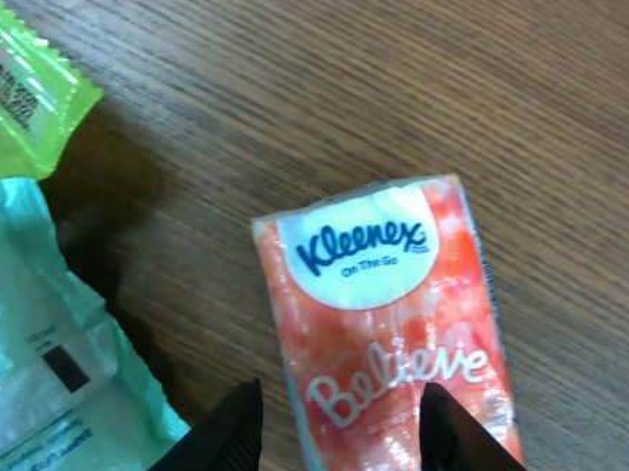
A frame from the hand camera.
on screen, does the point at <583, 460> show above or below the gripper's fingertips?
Below.

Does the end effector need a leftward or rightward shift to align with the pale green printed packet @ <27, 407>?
Left.

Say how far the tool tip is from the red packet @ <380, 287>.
2.7 cm.

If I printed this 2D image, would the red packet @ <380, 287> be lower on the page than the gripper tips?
No.

